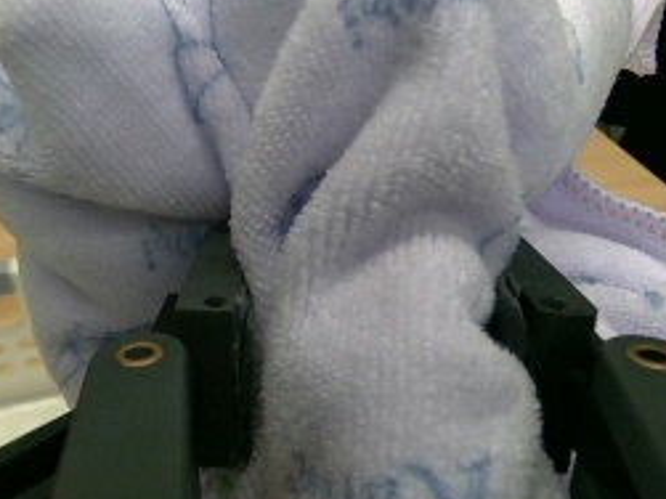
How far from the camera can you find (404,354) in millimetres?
68

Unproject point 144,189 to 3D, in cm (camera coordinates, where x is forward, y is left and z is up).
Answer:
(9.0, 3.0, 0.9)

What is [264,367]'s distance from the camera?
7.9 cm

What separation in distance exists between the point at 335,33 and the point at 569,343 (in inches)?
2.00

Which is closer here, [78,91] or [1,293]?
[78,91]

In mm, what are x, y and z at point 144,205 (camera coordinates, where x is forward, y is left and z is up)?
(92, 31, 7)

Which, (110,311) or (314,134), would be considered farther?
(110,311)

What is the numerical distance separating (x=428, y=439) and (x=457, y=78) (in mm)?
43

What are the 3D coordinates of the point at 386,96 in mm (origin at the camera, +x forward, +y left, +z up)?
(75, -7, 20)

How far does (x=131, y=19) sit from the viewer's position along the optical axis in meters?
0.083

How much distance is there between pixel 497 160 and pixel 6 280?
24.7cm

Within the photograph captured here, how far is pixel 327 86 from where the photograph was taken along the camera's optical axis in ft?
0.248

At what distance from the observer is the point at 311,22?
0.074 metres

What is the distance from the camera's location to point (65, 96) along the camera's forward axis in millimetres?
82

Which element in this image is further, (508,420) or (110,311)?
(110,311)

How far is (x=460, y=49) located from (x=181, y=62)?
0.138 feet

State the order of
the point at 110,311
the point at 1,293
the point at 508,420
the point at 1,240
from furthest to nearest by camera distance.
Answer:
the point at 1,240 → the point at 1,293 → the point at 110,311 → the point at 508,420

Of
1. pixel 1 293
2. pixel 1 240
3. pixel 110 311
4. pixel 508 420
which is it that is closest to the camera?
pixel 508 420

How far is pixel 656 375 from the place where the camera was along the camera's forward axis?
0.070 m

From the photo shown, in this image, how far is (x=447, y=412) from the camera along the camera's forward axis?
66mm

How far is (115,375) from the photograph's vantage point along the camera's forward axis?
67mm

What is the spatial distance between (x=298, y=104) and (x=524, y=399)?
47 mm
